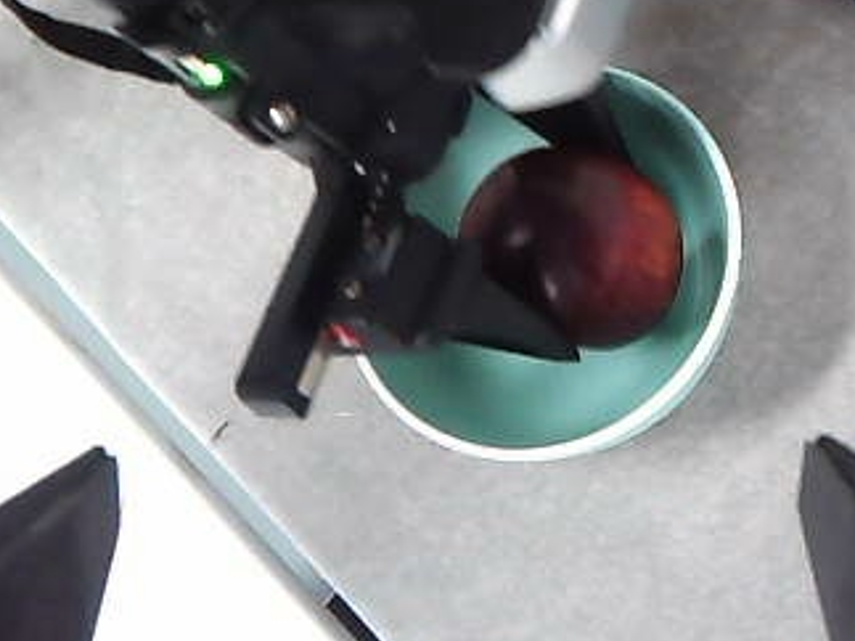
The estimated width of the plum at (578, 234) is 6 cm.
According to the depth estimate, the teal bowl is 36 cm from the camera.
